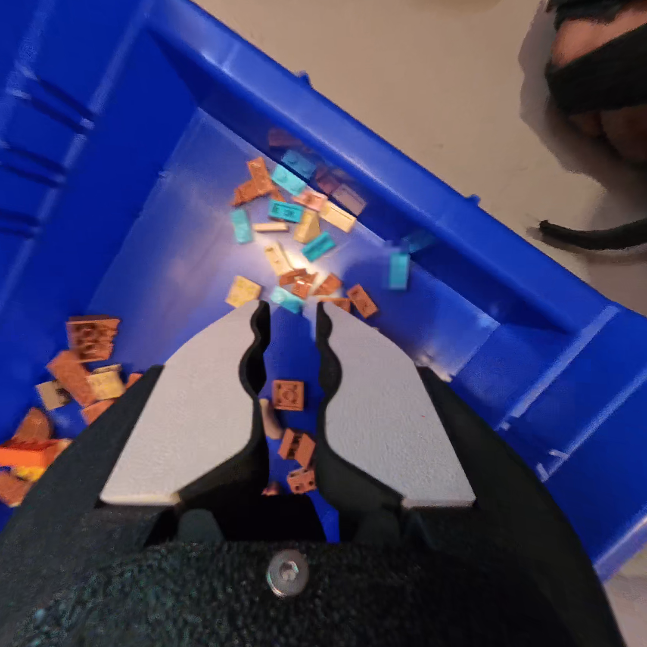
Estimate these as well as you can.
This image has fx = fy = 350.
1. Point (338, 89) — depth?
6.8 inches
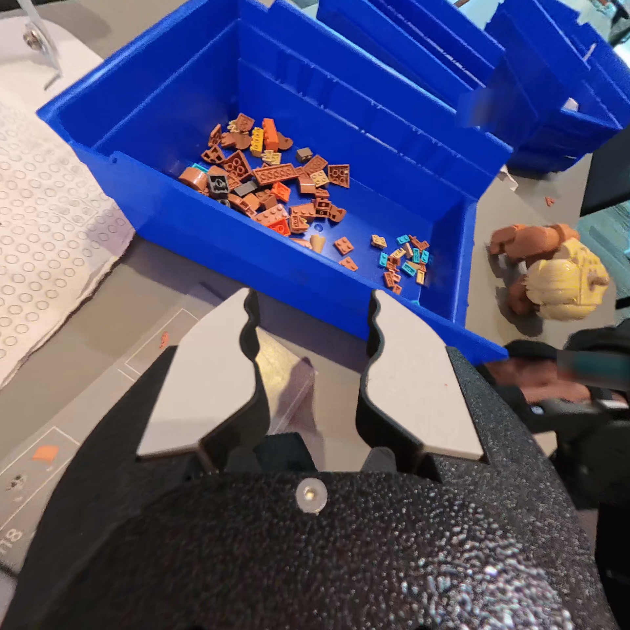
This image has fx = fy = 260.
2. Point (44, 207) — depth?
7.2 inches
